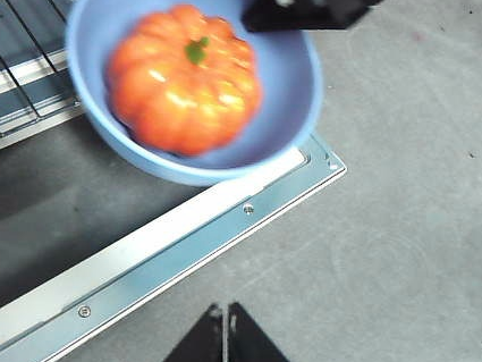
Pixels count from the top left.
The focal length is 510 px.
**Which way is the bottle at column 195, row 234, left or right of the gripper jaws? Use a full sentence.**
I don't see any bottle in this image.

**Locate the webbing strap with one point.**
I can't see the webbing strap here.

**The gripper needs to line up with the blue bowl at column 126, row 3; what side-to-side move does that take? Use a full sentence.**
I need to move sideways to line up with the blue bowl at column 126, row 3, and the move is 61 millimetres left.

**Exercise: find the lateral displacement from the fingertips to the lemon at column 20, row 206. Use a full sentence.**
No lemon in view, so I can't say.

